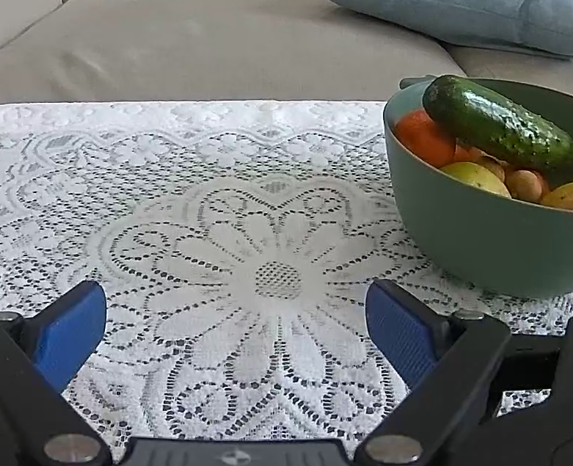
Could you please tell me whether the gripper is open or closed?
It is open.
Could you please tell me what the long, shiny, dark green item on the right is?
It looks like a cucumber.
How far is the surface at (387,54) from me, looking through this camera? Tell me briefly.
The depth is 27.5 inches.
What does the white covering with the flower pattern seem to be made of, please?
Lace fabric.
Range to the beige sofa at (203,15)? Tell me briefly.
31.6 inches from the camera.
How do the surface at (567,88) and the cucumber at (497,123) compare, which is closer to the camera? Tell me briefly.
The cucumber at (497,123) is nearer.
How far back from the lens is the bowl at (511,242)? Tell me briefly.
It's about 10.6 inches away.
